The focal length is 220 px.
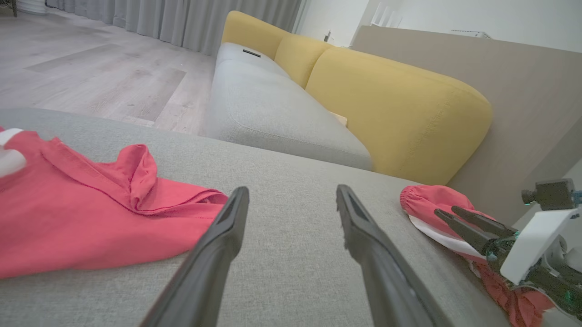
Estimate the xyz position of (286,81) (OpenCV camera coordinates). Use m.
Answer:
(-0.025, -0.571, 1.368)

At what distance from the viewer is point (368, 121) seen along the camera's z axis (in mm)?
958

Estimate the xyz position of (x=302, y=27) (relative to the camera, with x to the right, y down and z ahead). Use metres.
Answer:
(0.160, -1.959, 2.947)

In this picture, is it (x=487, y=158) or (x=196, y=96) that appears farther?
(x=196, y=96)

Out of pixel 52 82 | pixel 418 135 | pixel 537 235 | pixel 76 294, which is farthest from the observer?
pixel 52 82

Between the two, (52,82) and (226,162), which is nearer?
(226,162)

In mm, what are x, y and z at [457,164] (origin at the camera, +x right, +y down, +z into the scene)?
(642, -33, 837)

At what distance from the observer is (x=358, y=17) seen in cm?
173.7

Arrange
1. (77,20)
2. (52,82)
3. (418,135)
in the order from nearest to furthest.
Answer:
(418,135) < (52,82) < (77,20)

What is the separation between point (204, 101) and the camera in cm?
160.1

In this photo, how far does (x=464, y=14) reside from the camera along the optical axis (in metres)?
1.24

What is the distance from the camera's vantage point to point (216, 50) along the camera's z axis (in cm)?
327.4

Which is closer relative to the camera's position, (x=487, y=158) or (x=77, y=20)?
(x=487, y=158)

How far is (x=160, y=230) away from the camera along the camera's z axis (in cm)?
18.7

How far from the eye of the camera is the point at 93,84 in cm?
121.4

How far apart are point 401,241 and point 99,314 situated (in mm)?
346

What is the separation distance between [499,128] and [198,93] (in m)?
1.80

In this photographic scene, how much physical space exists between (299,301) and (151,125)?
1172 mm

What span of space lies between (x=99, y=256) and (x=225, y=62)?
1.45 m

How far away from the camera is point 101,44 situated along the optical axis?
1.92 metres

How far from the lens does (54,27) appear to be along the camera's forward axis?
1.85 meters

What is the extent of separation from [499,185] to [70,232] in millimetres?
1082

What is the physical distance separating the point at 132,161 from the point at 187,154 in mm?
98
